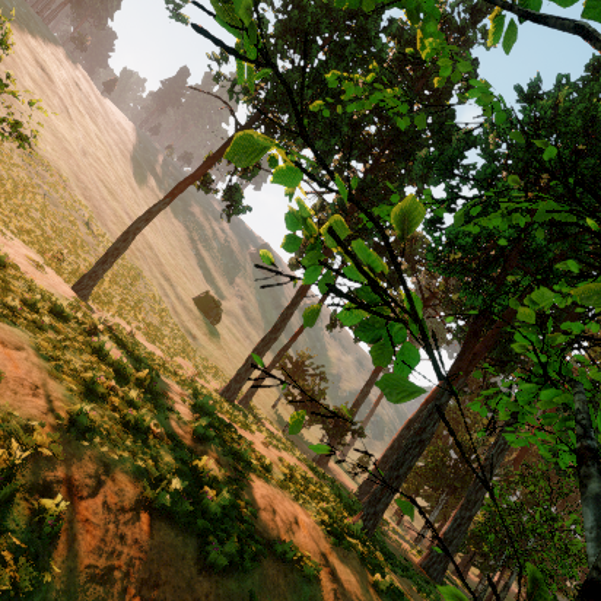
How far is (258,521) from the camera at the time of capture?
961 centimetres

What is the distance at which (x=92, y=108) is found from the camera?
75926mm

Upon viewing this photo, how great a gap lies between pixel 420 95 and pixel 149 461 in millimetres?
31708

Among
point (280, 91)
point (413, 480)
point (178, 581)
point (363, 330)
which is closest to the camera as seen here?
point (363, 330)

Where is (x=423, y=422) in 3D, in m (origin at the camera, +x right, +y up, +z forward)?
(4.27, -4.28, 16.07)

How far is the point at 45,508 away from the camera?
5906 mm

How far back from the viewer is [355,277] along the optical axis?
9.84ft

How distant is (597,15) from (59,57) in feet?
292

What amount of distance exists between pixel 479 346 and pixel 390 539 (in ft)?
39.5

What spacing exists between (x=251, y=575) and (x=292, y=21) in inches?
881

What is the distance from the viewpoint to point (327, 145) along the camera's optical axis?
80.9 feet

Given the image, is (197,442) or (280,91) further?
(280,91)

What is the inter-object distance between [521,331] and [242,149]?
14.9 feet

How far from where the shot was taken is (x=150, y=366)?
47.2 ft

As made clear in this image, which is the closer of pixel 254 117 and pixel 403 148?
pixel 254 117

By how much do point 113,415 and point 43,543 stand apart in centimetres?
353

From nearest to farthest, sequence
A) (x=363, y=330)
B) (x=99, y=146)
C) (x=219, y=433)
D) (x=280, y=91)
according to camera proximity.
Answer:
(x=363, y=330)
(x=219, y=433)
(x=280, y=91)
(x=99, y=146)

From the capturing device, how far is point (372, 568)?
1193 centimetres

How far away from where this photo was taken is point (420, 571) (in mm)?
21095

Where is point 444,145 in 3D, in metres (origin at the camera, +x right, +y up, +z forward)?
(7.70, 8.25, 25.89)

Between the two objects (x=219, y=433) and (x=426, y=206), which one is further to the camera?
(x=219, y=433)

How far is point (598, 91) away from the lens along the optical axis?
1909cm

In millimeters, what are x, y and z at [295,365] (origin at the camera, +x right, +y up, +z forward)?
(-582, -7131, 49795)
